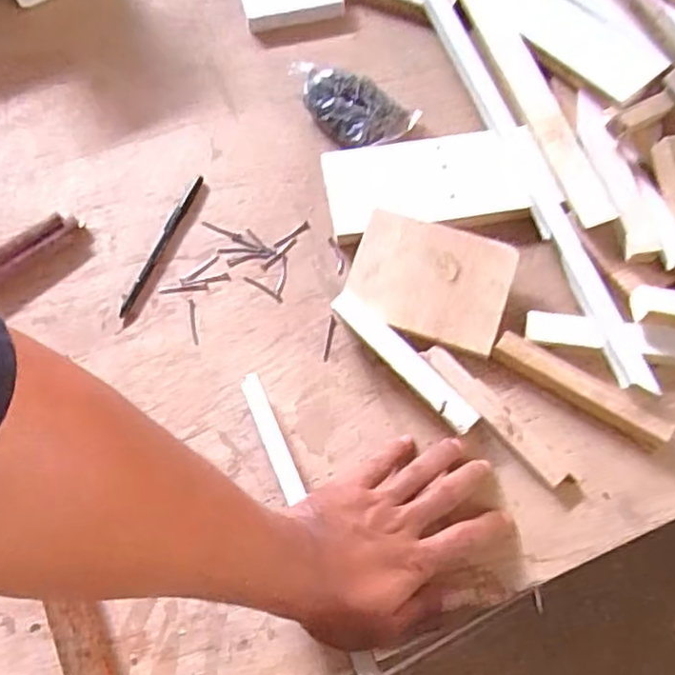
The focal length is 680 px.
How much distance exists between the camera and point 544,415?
0.516 m

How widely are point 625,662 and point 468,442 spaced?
794mm

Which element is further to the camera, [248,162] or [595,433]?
[248,162]

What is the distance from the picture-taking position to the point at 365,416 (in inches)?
20.55

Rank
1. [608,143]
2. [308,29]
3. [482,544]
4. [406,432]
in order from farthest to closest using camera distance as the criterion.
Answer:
[308,29]
[608,143]
[406,432]
[482,544]

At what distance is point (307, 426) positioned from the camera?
52.1cm

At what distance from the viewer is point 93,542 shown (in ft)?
0.875

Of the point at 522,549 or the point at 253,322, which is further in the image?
the point at 253,322

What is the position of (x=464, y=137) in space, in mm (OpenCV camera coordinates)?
(113, -179, 605)

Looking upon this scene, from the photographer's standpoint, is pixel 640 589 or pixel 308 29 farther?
pixel 640 589

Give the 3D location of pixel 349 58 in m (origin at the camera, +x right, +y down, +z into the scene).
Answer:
(0.012, -0.274, 0.662)

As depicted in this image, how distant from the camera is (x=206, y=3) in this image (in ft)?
2.305

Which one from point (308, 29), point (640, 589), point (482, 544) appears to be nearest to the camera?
point (482, 544)

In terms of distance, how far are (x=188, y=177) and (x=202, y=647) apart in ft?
1.283

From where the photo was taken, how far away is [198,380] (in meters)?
0.538

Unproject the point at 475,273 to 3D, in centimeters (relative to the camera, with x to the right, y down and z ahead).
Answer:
(10.9, -5.0, 53.4)

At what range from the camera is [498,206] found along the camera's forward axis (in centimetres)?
57.4

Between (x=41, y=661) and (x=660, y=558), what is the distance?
975mm

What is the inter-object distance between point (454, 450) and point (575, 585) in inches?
29.03

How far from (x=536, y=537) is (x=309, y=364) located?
21.2cm

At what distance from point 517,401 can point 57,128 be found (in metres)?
0.483

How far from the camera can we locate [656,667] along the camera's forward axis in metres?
1.065

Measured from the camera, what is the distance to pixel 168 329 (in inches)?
21.81
